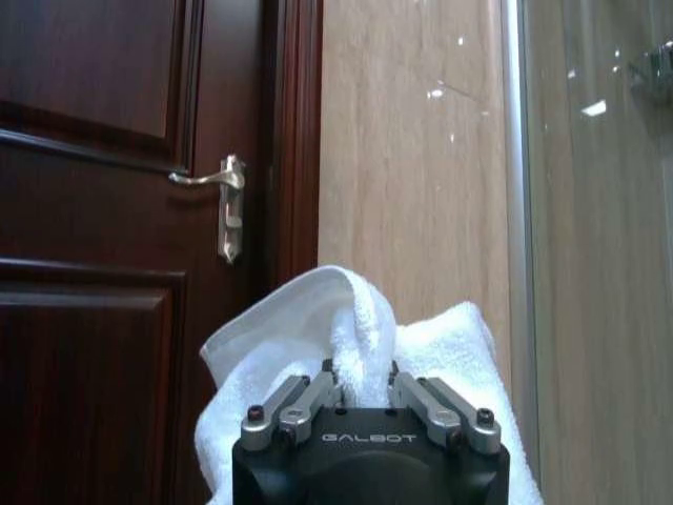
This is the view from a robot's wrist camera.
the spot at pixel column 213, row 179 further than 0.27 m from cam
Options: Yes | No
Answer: Yes
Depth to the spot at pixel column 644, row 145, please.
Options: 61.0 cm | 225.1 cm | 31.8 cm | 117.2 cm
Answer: 117.2 cm
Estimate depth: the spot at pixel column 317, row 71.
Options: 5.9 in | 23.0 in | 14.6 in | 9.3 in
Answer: 23.0 in
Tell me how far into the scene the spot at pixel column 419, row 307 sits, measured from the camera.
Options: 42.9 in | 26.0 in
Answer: 26.0 in
